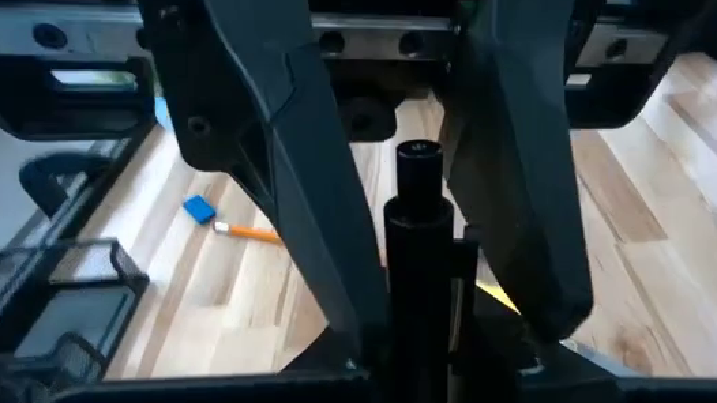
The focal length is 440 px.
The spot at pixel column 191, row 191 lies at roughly 0.48 m from the camera.
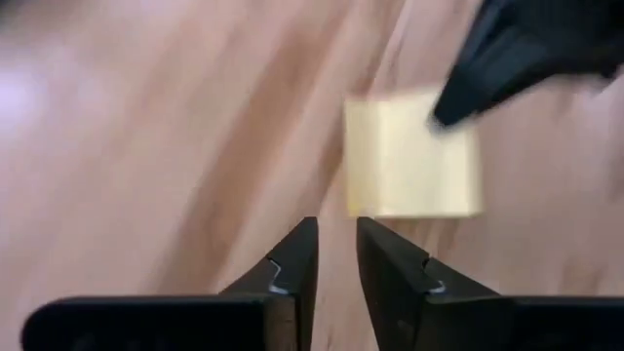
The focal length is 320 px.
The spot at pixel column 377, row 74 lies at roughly 0.25 m from the camera.
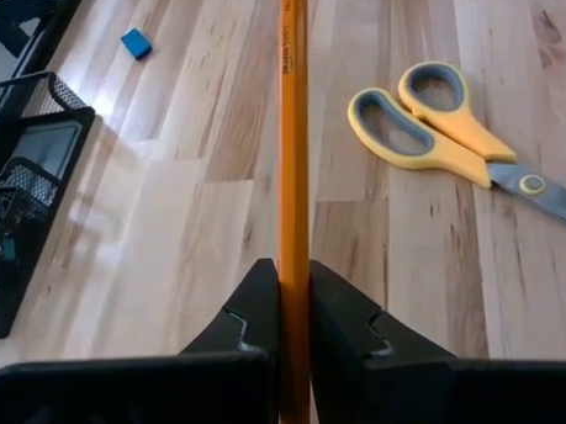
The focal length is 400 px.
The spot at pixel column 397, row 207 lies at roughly 0.23 m from the camera.
